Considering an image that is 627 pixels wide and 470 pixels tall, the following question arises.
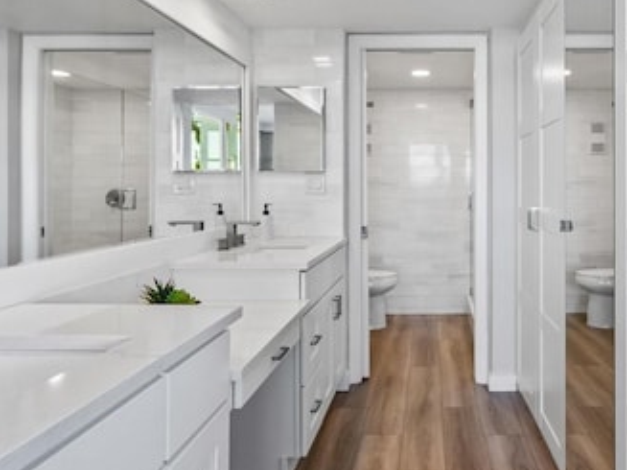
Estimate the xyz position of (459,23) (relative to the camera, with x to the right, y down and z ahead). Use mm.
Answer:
(894, -1299, 3353)

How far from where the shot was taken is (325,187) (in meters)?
3.70

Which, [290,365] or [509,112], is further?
[509,112]

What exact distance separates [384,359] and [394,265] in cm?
139

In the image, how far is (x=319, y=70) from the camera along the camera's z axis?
12.0 ft

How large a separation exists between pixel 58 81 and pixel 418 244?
159 inches

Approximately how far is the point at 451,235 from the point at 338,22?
2657 mm

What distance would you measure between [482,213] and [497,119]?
614mm

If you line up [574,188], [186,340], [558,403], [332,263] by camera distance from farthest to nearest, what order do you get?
[332,263], [558,403], [574,188], [186,340]

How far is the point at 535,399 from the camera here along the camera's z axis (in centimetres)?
296

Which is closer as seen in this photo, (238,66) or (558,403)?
(558,403)

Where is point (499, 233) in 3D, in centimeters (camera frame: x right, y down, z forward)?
(119, -1, 355)

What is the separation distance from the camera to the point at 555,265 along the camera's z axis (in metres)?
2.38

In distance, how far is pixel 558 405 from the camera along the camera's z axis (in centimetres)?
243

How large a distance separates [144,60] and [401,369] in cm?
268

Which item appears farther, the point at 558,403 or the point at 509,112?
the point at 509,112

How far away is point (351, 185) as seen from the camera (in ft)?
12.5

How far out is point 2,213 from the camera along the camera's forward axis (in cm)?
180

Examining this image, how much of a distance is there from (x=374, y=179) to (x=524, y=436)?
310 cm

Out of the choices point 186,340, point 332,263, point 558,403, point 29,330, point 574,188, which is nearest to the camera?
point 186,340

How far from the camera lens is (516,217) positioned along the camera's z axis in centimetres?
346

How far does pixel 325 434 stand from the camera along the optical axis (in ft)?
10.2

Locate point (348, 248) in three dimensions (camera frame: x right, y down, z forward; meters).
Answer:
(0.24, 0.08, 3.82)
